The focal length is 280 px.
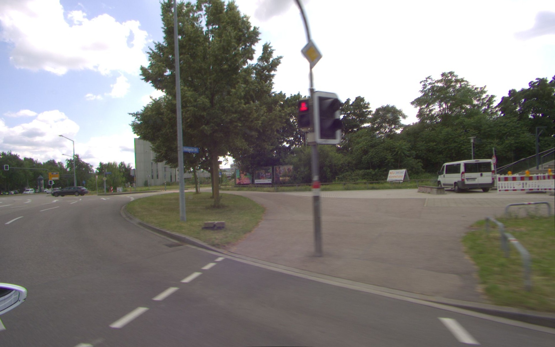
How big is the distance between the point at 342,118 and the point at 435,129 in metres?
45.0

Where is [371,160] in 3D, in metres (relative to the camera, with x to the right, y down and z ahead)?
(13.99, -2.56, 42.54)

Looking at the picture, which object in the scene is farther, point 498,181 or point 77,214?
point 498,181

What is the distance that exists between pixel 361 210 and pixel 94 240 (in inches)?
390

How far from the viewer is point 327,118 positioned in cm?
560

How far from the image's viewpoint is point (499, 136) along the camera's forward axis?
36.3 m

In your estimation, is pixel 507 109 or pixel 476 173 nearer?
pixel 476 173

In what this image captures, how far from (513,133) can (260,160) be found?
34.1 metres

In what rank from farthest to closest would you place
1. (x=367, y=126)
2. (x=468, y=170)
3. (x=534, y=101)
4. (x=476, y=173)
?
(x=367, y=126) → (x=534, y=101) → (x=468, y=170) → (x=476, y=173)

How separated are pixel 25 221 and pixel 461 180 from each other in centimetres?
2458

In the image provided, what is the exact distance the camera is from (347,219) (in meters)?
10.2

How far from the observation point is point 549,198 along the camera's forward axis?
1351cm

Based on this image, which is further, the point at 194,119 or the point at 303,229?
the point at 194,119

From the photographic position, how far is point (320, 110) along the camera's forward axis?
18.1 ft

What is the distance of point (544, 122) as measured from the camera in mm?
34062

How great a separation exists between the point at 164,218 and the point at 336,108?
8730 millimetres

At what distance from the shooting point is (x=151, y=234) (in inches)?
350

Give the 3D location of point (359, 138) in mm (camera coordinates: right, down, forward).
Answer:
(13337, -6401, 46274)

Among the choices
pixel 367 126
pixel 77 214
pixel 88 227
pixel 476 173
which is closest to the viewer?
pixel 88 227

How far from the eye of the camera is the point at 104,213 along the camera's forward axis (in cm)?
1502

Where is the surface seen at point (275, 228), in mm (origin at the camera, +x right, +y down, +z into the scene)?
(-79, 1525, 9071)

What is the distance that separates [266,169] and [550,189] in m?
36.5

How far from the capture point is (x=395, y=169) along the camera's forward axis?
1584 inches
